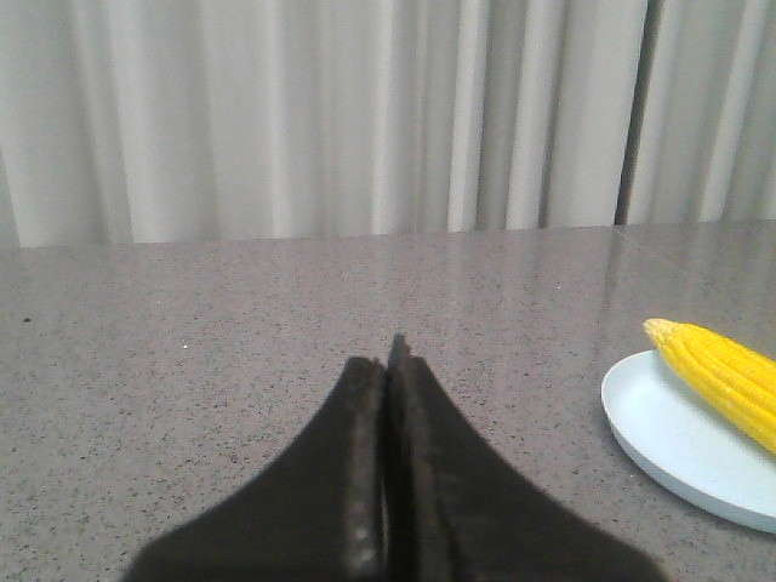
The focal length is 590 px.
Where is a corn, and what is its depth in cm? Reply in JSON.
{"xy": [734, 376], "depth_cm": 39.3}
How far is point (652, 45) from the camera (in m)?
0.765
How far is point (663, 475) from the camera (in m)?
0.344
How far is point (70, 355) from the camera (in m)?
0.493
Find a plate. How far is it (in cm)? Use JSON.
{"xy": [667, 429], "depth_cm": 40.2}
